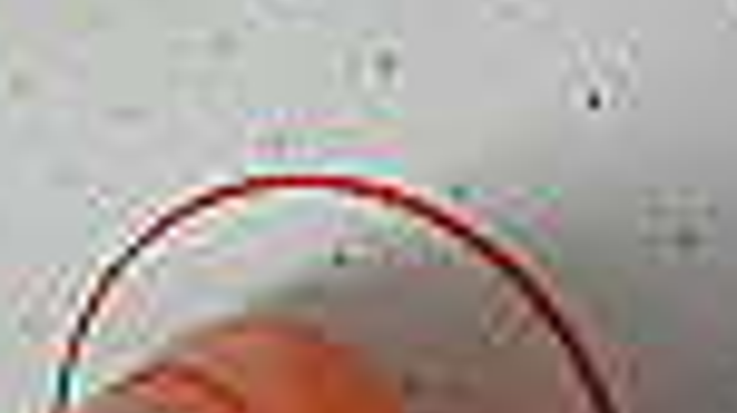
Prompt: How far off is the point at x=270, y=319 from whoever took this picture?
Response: 16.8 cm.

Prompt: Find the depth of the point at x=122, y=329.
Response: 18.6 cm.

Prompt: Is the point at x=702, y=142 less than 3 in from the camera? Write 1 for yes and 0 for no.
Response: 0

